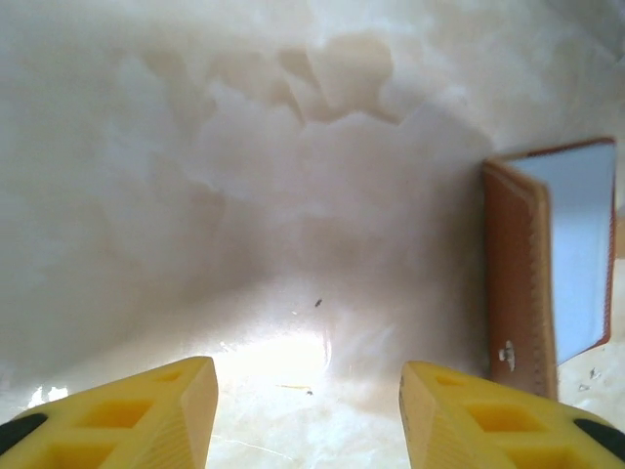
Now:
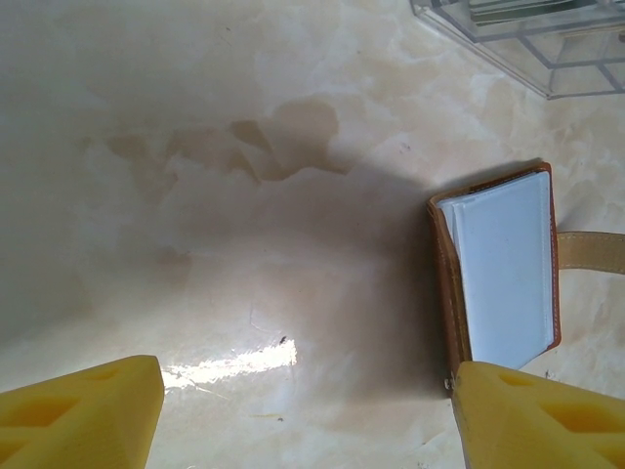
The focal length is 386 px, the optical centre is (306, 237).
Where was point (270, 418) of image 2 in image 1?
[299, 390]
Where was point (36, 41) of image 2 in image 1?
out of view
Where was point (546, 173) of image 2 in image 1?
[609, 148]
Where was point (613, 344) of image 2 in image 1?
out of view
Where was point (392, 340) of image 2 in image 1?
[433, 317]
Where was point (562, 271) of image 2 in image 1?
[618, 260]
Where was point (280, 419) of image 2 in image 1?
[309, 392]
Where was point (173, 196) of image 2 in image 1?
[210, 127]
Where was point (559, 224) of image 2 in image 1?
[618, 208]
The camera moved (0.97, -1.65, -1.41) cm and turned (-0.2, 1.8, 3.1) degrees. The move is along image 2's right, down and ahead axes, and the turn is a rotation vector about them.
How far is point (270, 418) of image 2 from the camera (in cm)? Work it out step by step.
Same point in image 1: (299, 390)
Lens distortion: small
Corrected for the turn = (299, 390) rotated by (0.2, -1.8, -3.1) degrees = (295, 389)
Parallax in y = 389 − 418 = -29 px
Pixels from centre = 389 − 237 = 152 px
Depth = (focal length × move down − pixels from centre × move ahead) / parallax = (386 × (-1.65) − 152 × (-1.41)) / (-29) = (-636.9 − (-214.32)) / (-29) = -422.58 / (-29) = 14.6 cm
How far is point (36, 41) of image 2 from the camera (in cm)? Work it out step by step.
Same point in image 1: out of view, so can't triangulate
Estimated depth ≈ 9.8 cm
